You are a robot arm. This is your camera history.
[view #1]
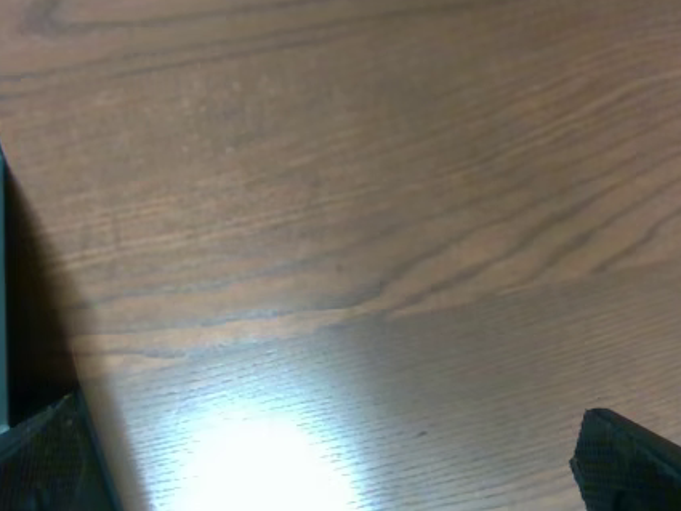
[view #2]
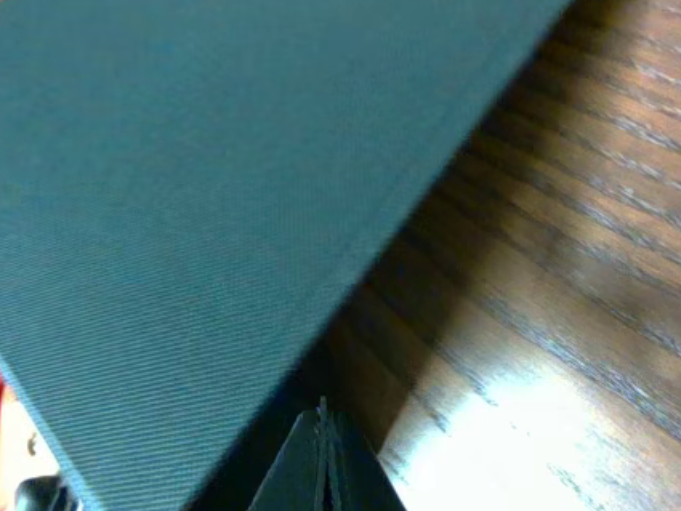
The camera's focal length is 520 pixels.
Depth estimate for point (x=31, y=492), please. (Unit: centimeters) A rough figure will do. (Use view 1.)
8
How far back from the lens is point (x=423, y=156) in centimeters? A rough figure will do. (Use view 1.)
35
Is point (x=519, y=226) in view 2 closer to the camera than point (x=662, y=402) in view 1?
Yes
